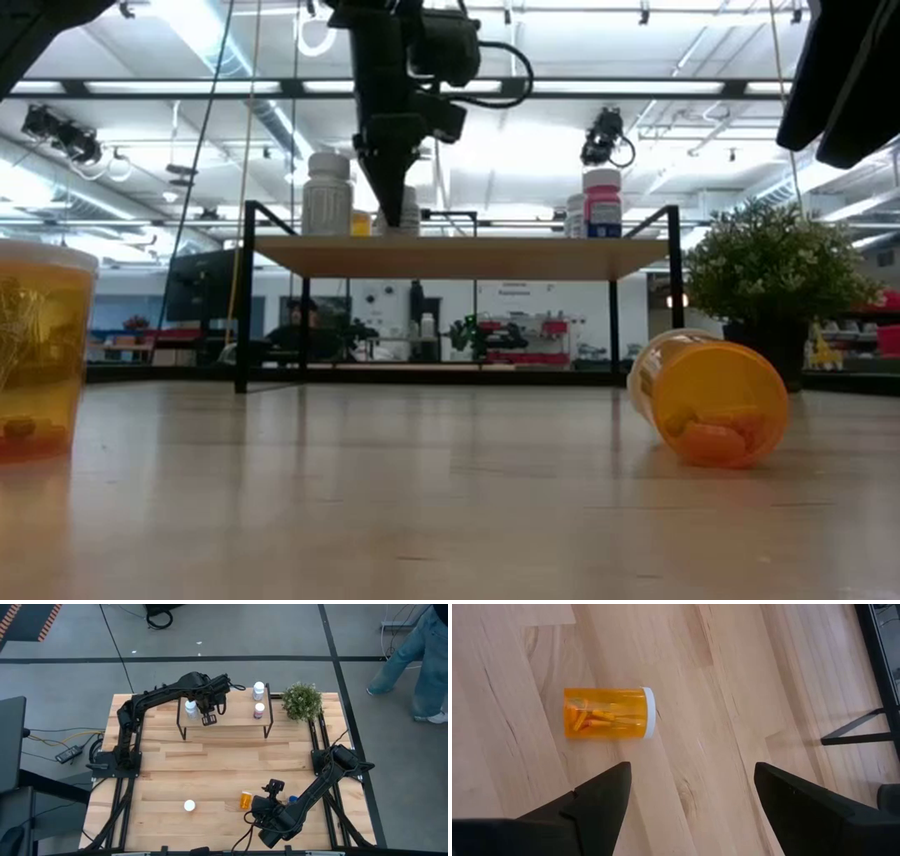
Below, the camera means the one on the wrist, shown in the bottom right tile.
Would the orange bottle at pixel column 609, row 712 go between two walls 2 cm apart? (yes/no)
no
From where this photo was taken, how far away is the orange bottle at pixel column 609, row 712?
The camera is 18.1 cm from the orange bottle at pixel column 609, row 712.
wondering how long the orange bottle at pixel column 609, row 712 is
7.1 cm, roughly.
